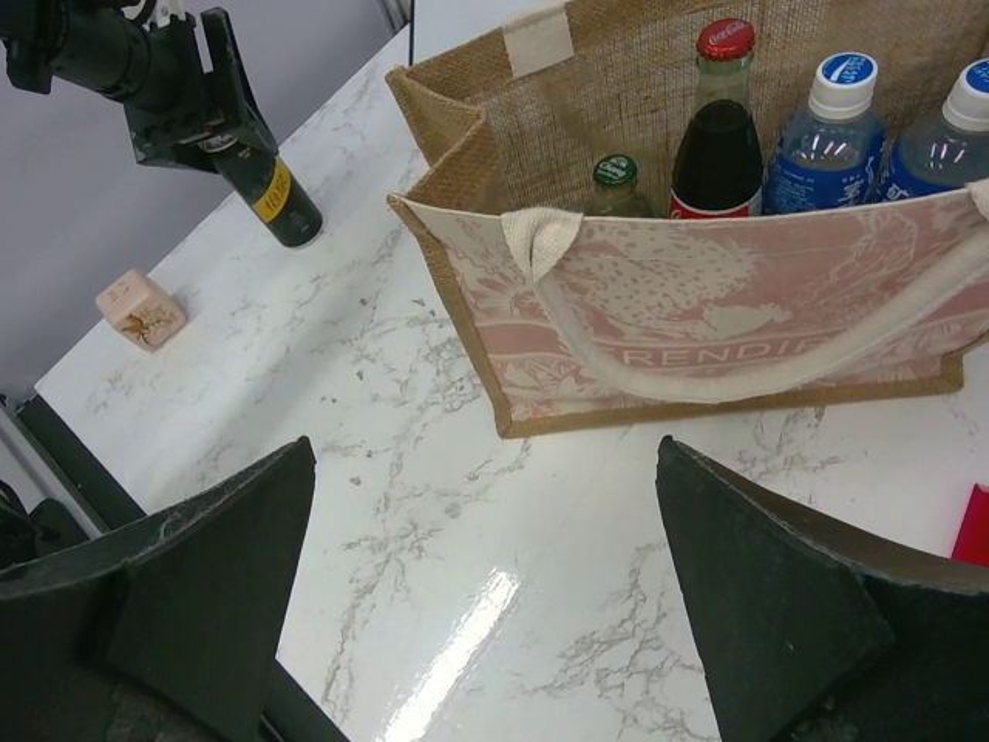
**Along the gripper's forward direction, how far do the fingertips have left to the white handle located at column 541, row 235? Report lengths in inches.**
5.3

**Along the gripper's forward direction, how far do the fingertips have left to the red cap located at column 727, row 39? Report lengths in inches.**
9.5

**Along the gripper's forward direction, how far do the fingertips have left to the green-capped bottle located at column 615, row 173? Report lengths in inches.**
10.2

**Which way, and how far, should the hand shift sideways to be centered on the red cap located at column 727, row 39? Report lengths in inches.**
4.8 right

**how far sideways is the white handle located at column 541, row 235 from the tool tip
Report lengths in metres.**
0.025 right

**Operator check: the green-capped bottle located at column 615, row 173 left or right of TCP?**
right

